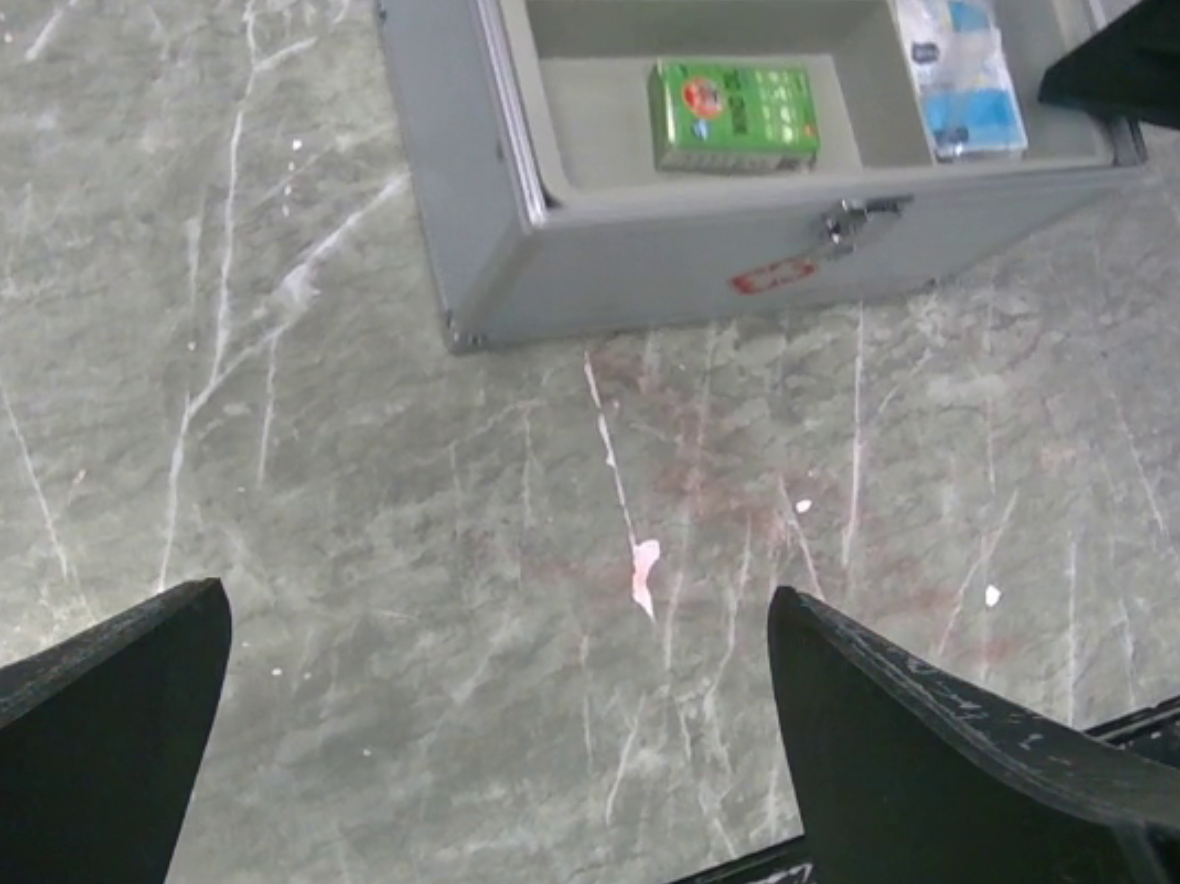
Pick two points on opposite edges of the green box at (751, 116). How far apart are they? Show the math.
Physical size ≈ 6.0 cm
Edges: (653, 116), (817, 116)
Size in pixels = 817 - 653 = 164 px
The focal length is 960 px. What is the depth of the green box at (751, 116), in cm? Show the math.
Distance = focal length * physical size / size in pixels = 960 * 6.0 / 164 = 35.1 cm
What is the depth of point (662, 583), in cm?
39.7
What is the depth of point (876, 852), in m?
0.102
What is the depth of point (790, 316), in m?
0.439
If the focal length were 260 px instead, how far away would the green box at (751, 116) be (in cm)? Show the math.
Distance = focal length * physical size / size in pixels = 260 * 6.0 / 164 = 9.5 cm
